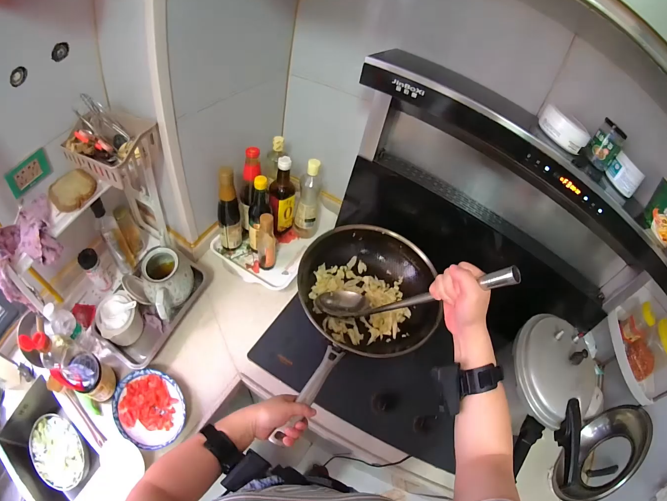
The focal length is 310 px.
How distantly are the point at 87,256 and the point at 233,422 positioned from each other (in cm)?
59.8

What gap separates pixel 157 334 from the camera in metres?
0.63

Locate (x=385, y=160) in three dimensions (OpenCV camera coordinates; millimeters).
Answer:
(128, -220, 717)

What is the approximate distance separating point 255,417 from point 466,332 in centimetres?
31.5

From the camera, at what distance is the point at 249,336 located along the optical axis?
0.67 meters

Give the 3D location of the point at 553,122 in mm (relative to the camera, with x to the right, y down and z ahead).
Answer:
(393, -232, 404)

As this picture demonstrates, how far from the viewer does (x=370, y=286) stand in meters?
0.74

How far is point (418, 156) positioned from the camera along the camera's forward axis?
2.22 m

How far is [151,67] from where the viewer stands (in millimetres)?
384

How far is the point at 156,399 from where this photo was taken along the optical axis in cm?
51.6

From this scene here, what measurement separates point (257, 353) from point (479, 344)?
0.49 metres

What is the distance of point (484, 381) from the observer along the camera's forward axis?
0.34 metres

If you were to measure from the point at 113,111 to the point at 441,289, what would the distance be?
0.74 meters

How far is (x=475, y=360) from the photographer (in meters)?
0.35

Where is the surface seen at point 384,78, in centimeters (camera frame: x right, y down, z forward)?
(9.2, -30.4, 47.3)

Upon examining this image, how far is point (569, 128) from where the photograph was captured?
0.39m

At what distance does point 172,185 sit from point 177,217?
11.7cm
